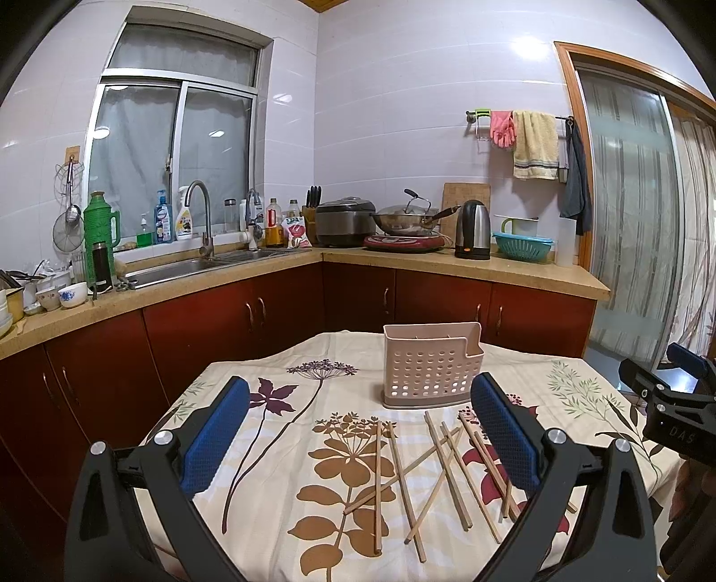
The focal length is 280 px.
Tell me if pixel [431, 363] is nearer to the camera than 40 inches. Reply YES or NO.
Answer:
YES
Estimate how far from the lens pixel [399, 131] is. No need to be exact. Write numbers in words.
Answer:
fifty-five inches
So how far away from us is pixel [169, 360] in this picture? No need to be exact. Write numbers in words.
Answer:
twenty-seven inches
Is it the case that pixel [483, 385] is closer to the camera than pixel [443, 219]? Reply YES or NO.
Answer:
YES
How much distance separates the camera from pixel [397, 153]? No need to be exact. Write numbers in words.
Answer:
fifty-seven inches
